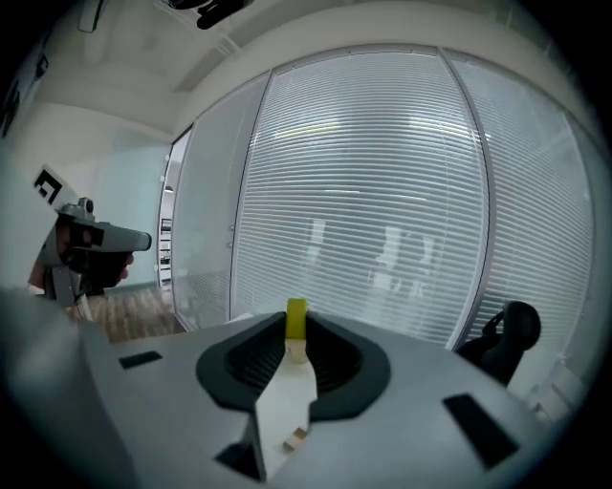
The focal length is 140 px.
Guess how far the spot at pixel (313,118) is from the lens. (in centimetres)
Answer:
55.0
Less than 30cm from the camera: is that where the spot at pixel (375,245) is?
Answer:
no
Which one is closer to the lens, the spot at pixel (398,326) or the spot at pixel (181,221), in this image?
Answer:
spot at pixel (398,326)
